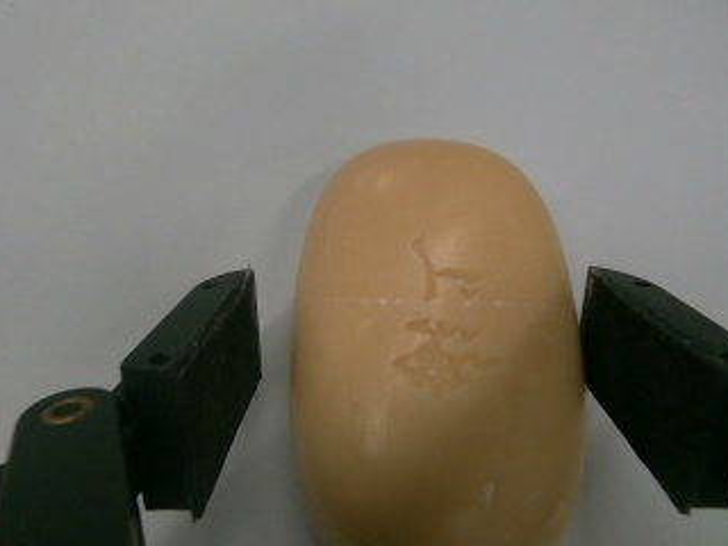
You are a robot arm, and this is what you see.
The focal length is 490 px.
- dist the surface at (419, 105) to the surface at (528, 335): 3.1 inches
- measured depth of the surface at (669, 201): 5.0 inches
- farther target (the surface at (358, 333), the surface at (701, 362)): The surface at (358, 333)
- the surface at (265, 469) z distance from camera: 4.1 inches
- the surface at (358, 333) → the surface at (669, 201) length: 3.7 inches
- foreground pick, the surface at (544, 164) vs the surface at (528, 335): The surface at (528, 335)
